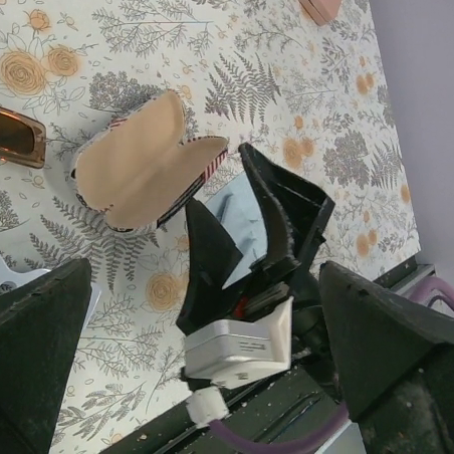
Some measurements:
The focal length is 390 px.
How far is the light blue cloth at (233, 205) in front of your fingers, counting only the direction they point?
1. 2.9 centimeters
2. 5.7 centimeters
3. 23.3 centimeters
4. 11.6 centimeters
3.

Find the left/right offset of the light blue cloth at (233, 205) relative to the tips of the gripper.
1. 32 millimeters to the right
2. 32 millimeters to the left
1.

